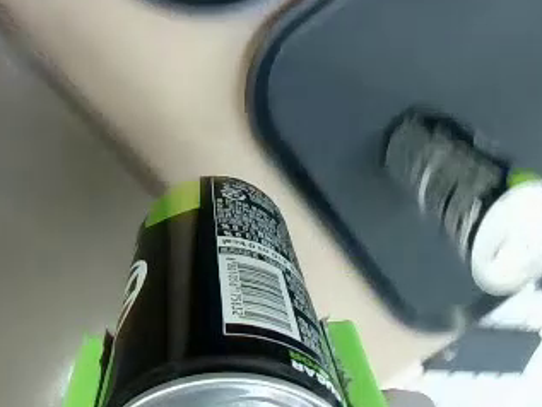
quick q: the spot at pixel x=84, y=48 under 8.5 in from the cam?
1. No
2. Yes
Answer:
1. No
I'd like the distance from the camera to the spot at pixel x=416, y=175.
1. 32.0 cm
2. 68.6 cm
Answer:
1. 32.0 cm
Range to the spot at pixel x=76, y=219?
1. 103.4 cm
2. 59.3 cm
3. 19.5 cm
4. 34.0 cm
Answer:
4. 34.0 cm
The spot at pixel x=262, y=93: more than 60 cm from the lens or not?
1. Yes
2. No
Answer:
2. No
